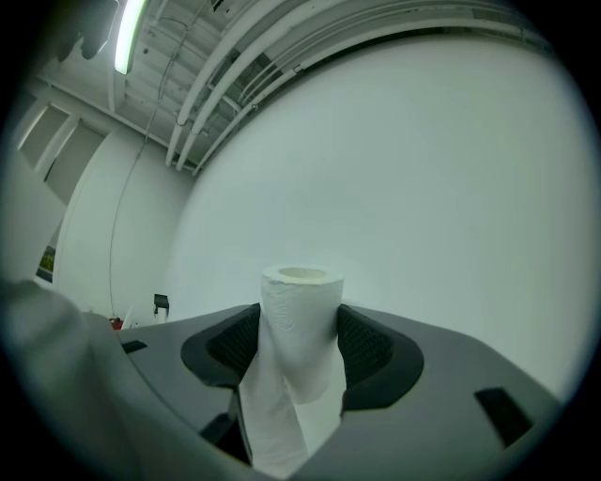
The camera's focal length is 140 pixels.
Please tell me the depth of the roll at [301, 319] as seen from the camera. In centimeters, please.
8.5
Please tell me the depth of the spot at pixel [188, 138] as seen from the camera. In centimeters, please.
100.8
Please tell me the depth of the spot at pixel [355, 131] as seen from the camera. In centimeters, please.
19.4
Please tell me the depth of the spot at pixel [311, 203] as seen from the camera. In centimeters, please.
19.9
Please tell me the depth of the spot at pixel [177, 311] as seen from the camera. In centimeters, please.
49.2
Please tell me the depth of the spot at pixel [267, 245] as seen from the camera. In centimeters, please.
22.8
